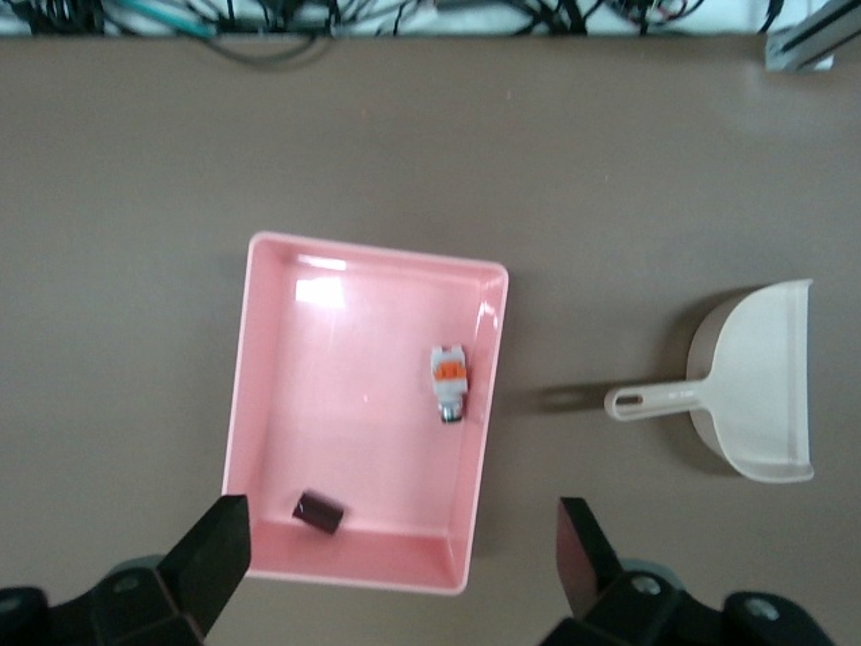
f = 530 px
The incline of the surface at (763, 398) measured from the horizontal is 1 deg.
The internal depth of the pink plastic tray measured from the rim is 9.4 centimeters.
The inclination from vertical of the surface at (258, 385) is 6 deg.
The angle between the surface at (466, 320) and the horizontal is 2 deg.
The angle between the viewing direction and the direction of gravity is 4 deg.
